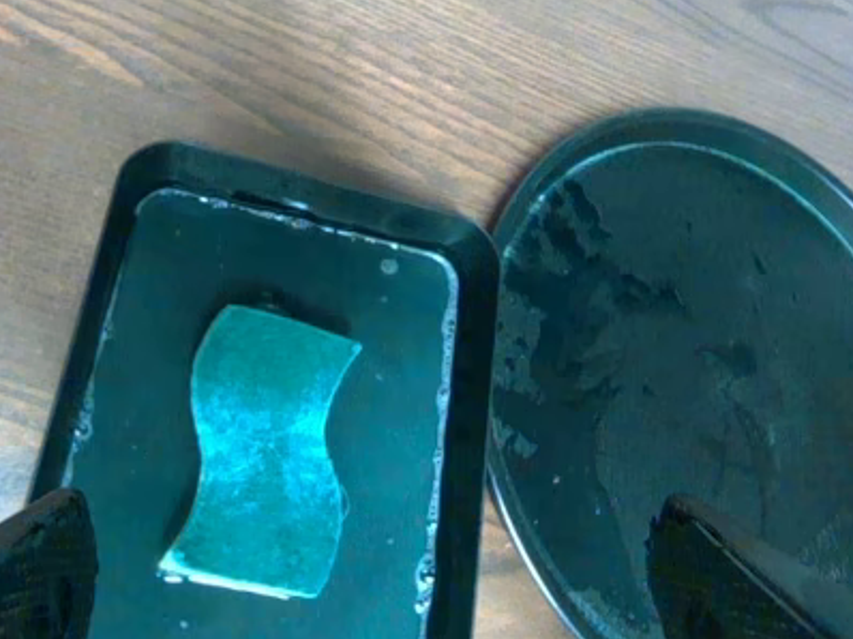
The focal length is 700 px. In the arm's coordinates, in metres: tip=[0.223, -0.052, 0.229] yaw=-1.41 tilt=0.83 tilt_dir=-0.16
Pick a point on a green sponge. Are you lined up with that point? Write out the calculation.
Green sponge: pixel (256, 543)
Going straight down, the gripper lands at: (203, 515)
Offset right in the image ≈ 0.023 m
Offset up in the image ≈ -0.011 m
Image right, in the arm's axes = (cos(yaw), sin(yaw)) = (cos(-1.41), sin(-1.41)) = (0.160, -0.987)
Image up, in the arm's axes = (-sin(yaw), cos(yaw)) = (0.987, 0.160)
Move = offset right × image right + offset up × image up = 0.023 × (0.160, -0.987) + (-0.011) × (0.987, 0.160) = (-0.007, -0.024) m
New position = tip + move = (0.223, -0.052) + (-0.007, -0.024) = (0.216, -0.076) m
Distance to move = √((-0.007)² + (-0.024)²) = 0.025 m
Lined up (within 0.02 m)? 0.025 ≥ 0.02, so no
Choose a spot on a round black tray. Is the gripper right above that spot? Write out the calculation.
Round black tray: pixel (727, 365)
Going straight down, the gripper lands at: (203, 515)
Offset right in the image ≈ 0.307 m
Offset up in the image ≈ 0.090 m
Image right, in the arm's axes = (cos(yaw), sin(yaw)) = (cos(-1.41), sin(-1.41)) = (0.160, -0.987)
Image up, in the arm's axes = (-sin(yaw), cos(yaw)) = (0.987, 0.160)
Move = offset right × image right + offset up × image up = 0.307 × (0.160, -0.987) + 0.090 × (0.987, 0.160) = (0.138, -0.289) m
New position = tip + move = (0.223, -0.052) + (0.138, -0.289) = (0.361, -0.341) m
Distance to move = √(0.138² + (-0.289)²) = 0.320 m
Lined up (within 0.02 m)? 0.320 ≥ 0.02, so no
